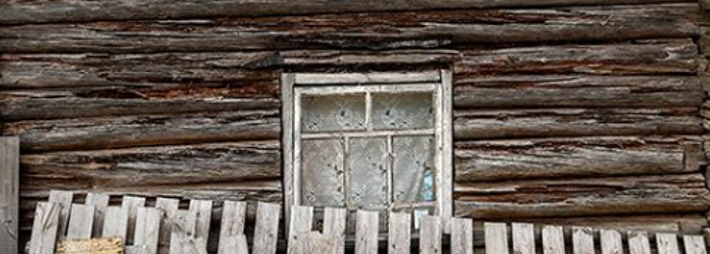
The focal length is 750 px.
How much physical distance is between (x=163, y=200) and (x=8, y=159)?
121 centimetres

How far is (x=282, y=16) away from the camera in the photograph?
18.7 feet

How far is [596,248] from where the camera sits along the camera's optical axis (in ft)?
18.5

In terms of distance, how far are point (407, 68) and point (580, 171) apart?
5.03ft

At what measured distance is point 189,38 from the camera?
5.68 metres

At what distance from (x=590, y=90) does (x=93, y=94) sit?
374 centimetres

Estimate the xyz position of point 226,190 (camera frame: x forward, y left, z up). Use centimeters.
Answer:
(566, 95, -47)

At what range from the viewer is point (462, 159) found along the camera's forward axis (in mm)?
5618

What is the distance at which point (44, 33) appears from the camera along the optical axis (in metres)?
5.71

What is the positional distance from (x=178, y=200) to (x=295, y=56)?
1.34m

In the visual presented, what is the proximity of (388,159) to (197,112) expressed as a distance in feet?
4.82

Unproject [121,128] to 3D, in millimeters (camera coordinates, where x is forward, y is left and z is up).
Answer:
(5659, 1730, -12)

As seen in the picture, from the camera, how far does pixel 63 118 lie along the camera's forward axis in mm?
5728

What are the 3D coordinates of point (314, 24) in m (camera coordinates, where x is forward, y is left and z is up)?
(5.64, 0.30, 0.76)

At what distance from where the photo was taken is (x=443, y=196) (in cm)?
562

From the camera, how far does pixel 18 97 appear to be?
572 centimetres

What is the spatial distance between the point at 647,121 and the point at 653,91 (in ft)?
0.75

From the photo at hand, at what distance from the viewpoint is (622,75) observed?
571cm
